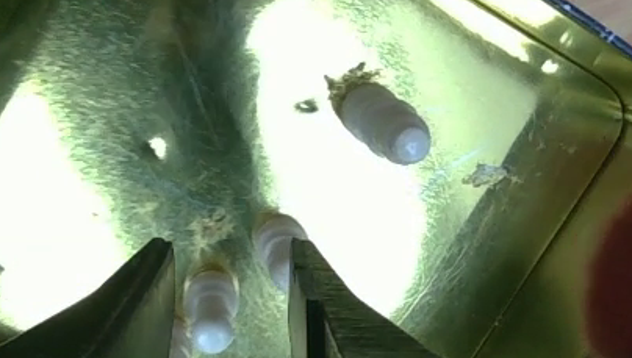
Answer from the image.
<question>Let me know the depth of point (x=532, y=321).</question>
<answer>8.1 inches, roughly.</answer>
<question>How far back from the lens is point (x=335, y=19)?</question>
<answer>It's 7.2 inches away.</answer>
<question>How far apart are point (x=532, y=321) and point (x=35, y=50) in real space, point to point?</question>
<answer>6.3 inches</answer>
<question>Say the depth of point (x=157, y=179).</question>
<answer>Somewhere near 7.4 inches.</answer>
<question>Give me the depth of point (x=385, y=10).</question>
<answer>Roughly 7.3 inches.</answer>
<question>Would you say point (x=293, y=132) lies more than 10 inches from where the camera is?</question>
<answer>no</answer>
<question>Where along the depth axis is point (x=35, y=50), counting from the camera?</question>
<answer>I'd say 6.8 inches.</answer>
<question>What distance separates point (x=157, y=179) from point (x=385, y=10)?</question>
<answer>~3.1 inches</answer>
